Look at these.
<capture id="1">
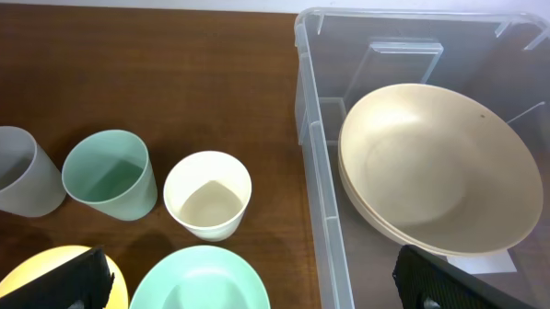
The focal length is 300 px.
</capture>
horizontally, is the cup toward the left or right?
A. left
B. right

A

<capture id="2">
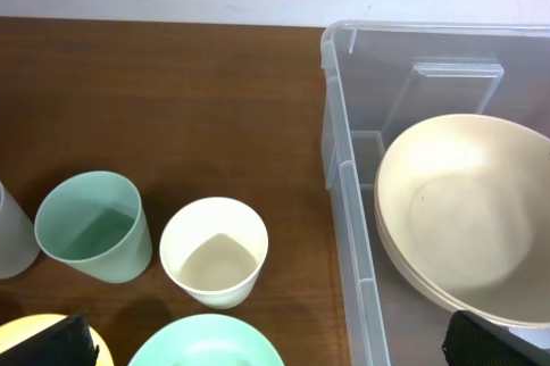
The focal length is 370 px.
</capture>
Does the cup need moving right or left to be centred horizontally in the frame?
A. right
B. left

A

